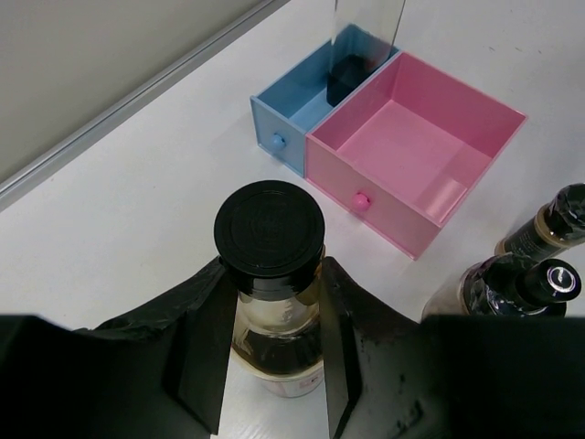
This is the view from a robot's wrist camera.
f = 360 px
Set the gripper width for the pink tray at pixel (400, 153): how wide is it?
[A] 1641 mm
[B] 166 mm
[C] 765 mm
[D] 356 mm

B

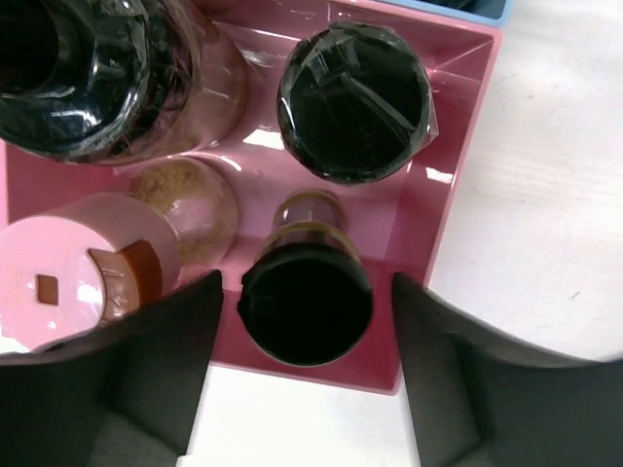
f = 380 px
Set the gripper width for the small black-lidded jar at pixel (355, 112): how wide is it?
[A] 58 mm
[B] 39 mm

B

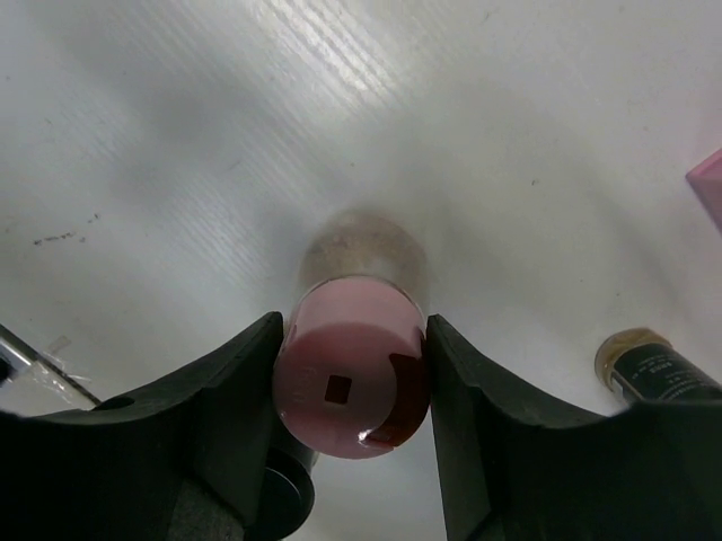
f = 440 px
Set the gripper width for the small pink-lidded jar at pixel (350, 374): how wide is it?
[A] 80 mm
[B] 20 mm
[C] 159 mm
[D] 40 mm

D

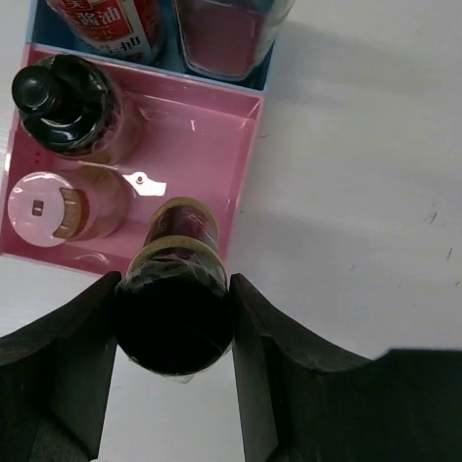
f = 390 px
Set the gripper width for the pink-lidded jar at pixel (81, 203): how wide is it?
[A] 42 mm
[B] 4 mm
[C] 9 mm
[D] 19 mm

A

